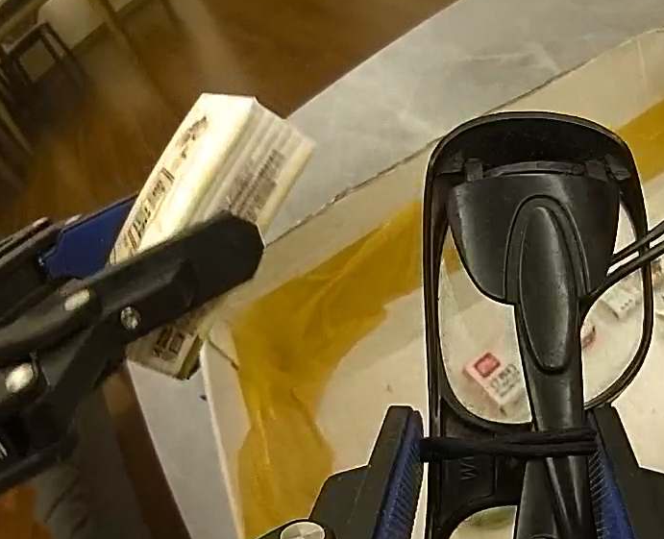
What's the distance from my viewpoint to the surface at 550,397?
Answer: It's roughly 10.8 cm from the lens.
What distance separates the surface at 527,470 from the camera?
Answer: Approximately 10.4 cm.
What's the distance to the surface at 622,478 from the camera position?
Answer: I'd estimate 8.2 cm.
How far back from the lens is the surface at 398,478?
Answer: That's 9.7 cm.
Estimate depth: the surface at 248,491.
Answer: It's 24.7 cm away.
